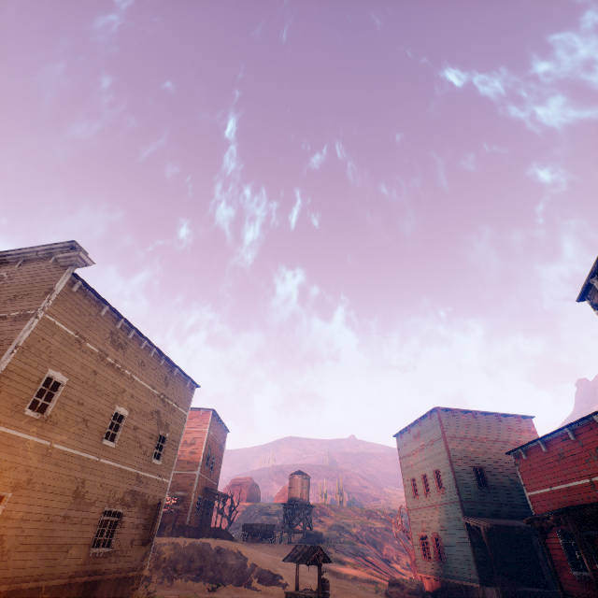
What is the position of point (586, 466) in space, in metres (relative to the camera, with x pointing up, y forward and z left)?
(-7.33, 13.06, -12.55)

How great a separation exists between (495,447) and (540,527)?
1019cm

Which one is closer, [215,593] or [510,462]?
[215,593]

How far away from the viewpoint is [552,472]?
14.9m

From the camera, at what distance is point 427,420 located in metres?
24.6

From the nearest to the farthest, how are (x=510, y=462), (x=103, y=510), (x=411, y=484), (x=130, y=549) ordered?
(x=103, y=510) → (x=130, y=549) → (x=510, y=462) → (x=411, y=484)

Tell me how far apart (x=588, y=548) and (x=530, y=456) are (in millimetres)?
4103

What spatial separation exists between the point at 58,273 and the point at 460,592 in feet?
95.4

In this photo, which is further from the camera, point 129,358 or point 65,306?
point 129,358

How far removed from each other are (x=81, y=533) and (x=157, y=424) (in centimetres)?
569

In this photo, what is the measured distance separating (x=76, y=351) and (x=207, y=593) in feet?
51.7

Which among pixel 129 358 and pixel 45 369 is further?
pixel 129 358

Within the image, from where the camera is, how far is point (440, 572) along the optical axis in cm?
2073

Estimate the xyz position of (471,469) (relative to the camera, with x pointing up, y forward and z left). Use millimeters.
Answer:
(-12012, 21062, -12144)

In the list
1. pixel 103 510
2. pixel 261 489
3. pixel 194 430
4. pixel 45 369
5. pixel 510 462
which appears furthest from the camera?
pixel 261 489

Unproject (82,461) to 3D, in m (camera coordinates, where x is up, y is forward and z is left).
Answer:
(-6.90, 12.73, 9.21)

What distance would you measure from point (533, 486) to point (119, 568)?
21.3 meters

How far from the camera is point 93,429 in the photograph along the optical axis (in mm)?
13414

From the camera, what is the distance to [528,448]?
1652cm

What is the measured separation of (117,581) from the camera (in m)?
14.0

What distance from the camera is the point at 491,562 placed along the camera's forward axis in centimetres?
1791

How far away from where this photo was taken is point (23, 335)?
35.8 feet

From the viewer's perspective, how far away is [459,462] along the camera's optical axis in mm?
21266
